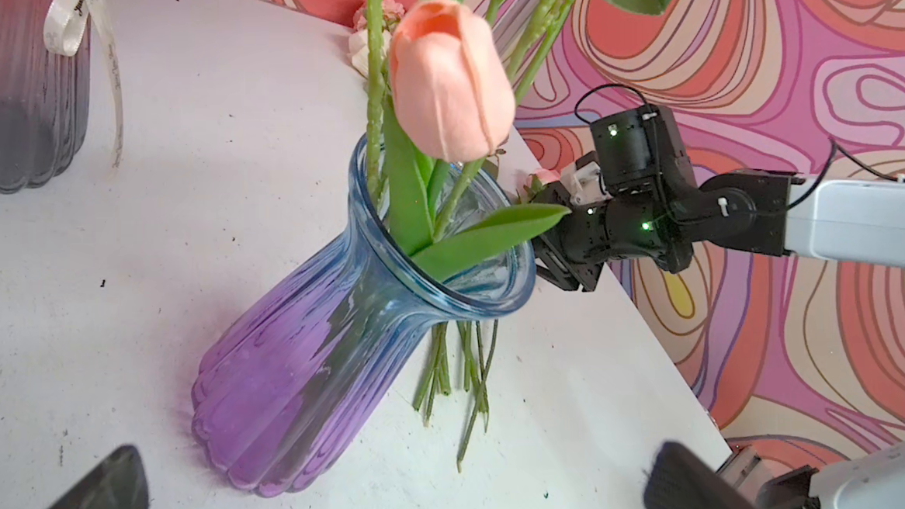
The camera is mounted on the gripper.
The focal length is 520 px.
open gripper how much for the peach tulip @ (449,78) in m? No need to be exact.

0.03

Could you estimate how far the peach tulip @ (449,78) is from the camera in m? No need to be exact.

0.13

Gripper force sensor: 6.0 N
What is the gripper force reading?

It reads 6.0 N.

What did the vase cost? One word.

Unknown

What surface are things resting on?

They are on a white tabletop with small dark specks.

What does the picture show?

A peach tulip stands in a blue and purple ribbed glass vase on a white table, with a black and white robot arm nearby and a colorful swirly pattern behind.

